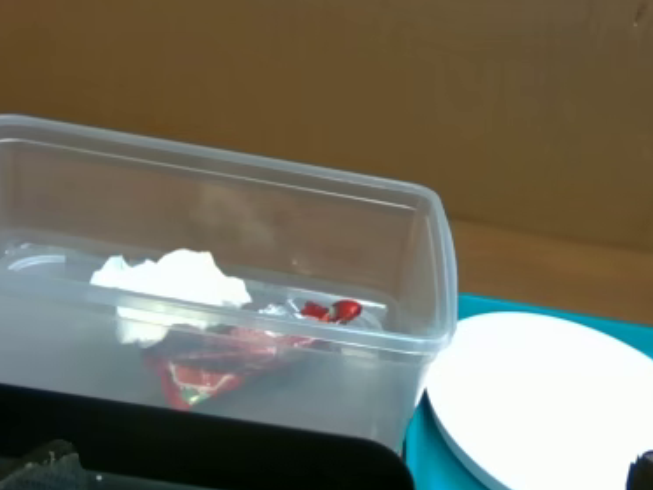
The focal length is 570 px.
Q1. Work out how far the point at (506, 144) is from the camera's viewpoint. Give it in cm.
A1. Approx. 57.9 cm

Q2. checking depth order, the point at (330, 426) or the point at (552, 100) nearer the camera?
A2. The point at (330, 426)

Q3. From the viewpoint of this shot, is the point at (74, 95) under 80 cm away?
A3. Yes

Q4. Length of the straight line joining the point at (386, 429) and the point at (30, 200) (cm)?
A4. Approx. 31.7 cm

